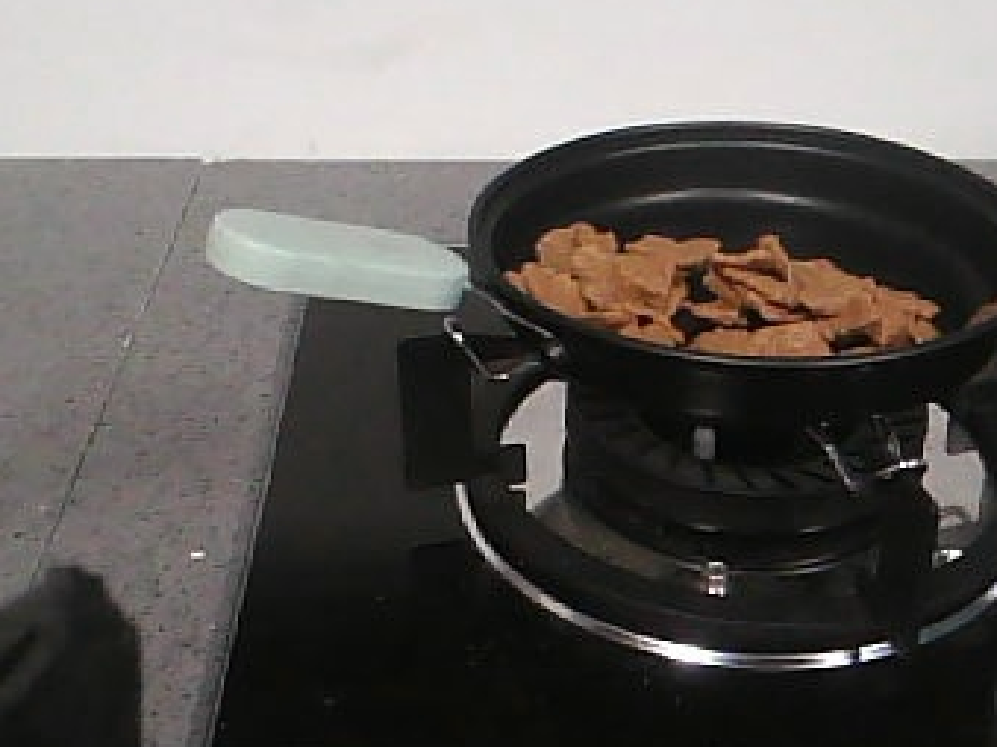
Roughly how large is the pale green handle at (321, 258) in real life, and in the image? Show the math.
True size ≈ 6.2 cm
Opposite edges: (206, 240), (465, 282)
Size in the image = sqrt((465 - 206)^2 + (282 - 240)^2) = 262 px
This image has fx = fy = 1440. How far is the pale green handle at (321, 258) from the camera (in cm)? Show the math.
Depth = focal length * true size / size in the image = 1440 * 6.2 / 262 = 34.1 cm
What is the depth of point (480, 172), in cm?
67.2
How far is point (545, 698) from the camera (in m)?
0.371
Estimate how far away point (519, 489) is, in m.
0.428
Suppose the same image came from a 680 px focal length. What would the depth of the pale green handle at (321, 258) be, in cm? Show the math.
Depth = focal length * true size / size in the image = 680 * 6.2 / 262 = 16.1 cm
